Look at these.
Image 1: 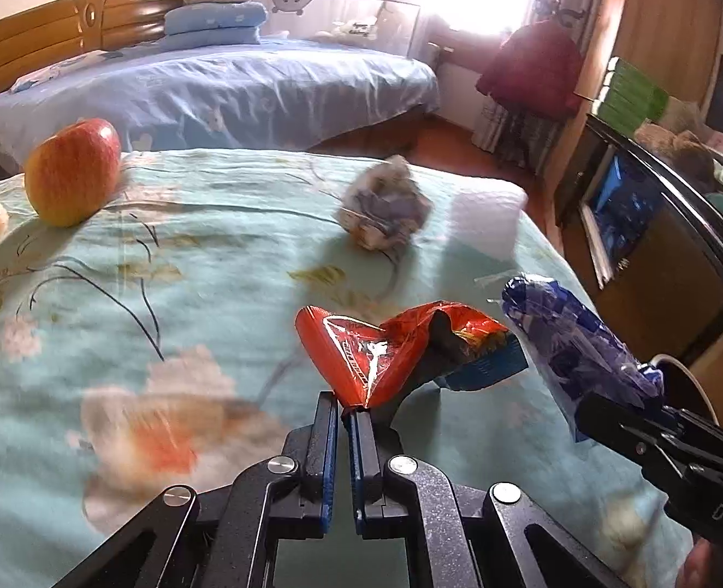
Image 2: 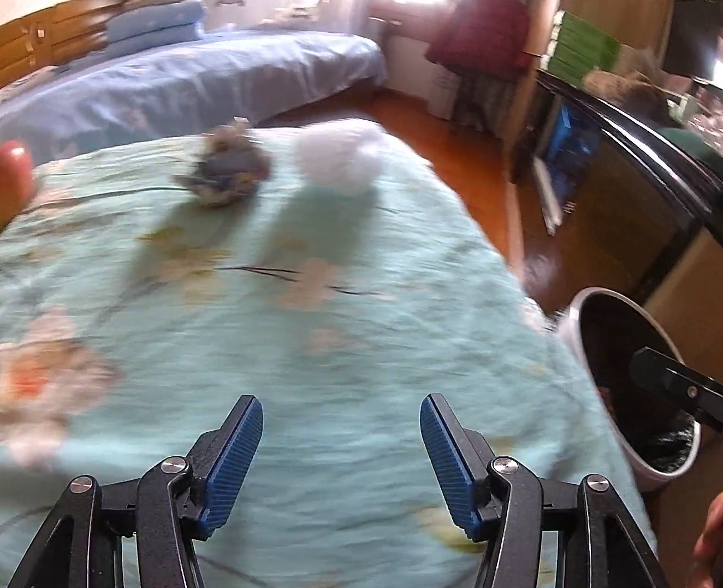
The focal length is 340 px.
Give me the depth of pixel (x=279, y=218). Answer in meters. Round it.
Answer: 0.22 m
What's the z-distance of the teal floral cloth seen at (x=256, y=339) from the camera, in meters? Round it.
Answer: 0.16 m
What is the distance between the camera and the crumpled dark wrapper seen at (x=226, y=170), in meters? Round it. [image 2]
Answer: 0.21 m
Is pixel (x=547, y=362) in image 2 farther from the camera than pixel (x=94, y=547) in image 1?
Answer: yes
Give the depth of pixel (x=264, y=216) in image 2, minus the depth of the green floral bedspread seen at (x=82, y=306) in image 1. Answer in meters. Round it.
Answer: 0.08 m
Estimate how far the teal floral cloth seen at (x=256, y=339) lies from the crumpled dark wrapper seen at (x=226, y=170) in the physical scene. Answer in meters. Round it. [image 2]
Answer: 0.13 m
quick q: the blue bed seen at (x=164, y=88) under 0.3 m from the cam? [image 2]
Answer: no
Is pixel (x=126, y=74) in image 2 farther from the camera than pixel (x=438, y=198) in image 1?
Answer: yes
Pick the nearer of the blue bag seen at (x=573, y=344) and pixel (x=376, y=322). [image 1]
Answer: the blue bag seen at (x=573, y=344)
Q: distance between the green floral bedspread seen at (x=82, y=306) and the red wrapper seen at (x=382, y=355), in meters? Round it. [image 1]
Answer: 0.17 m
